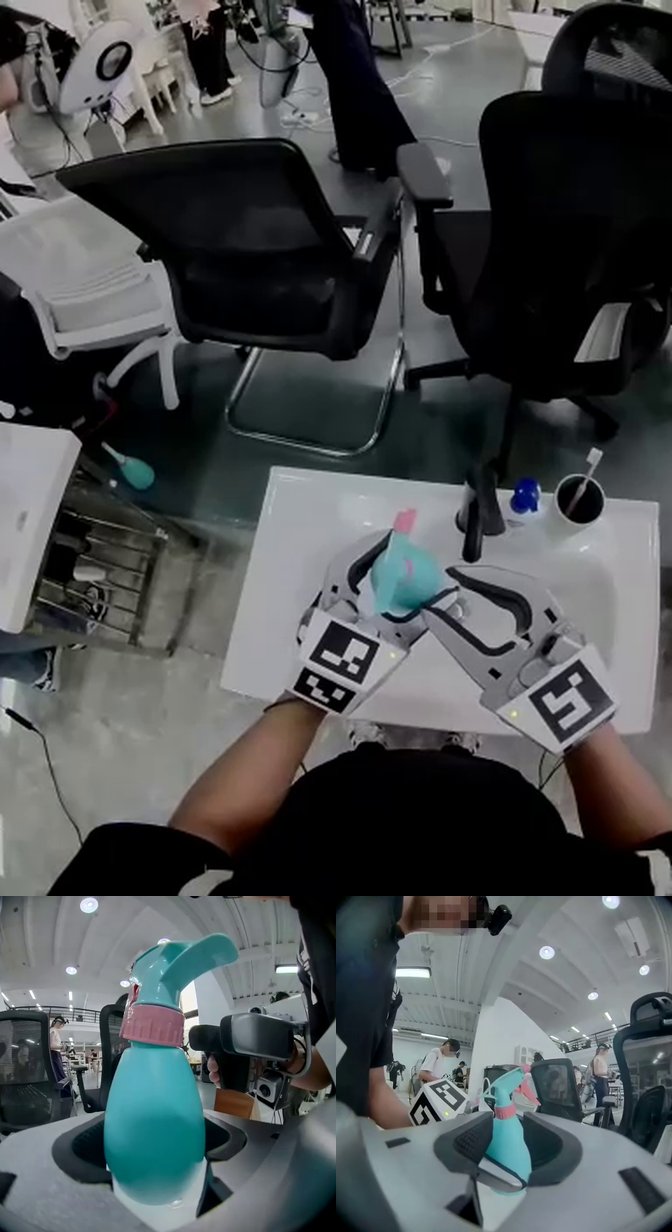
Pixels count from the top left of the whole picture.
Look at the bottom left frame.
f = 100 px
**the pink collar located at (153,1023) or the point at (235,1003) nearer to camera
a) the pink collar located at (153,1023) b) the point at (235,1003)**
a

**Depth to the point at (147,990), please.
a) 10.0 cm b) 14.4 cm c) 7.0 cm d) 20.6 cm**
c

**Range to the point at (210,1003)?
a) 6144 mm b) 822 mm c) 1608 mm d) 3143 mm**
d

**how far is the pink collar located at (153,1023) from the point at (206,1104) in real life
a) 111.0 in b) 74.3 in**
b

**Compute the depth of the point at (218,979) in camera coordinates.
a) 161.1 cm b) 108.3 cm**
a

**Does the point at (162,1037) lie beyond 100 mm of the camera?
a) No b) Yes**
a

